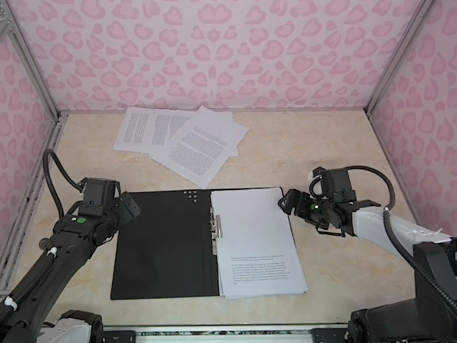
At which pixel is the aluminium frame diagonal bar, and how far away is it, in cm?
(0, 25), 90.6 cm
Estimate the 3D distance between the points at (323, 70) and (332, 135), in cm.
23.0
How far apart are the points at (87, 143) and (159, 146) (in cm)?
25.4
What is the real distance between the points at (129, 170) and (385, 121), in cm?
92.8
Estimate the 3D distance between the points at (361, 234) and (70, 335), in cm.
56.7
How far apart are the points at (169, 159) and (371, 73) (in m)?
0.756
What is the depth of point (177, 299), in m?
0.816
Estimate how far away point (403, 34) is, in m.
1.025
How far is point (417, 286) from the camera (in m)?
0.478
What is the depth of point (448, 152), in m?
0.909
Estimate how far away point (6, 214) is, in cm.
98.6
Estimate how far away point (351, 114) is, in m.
1.230
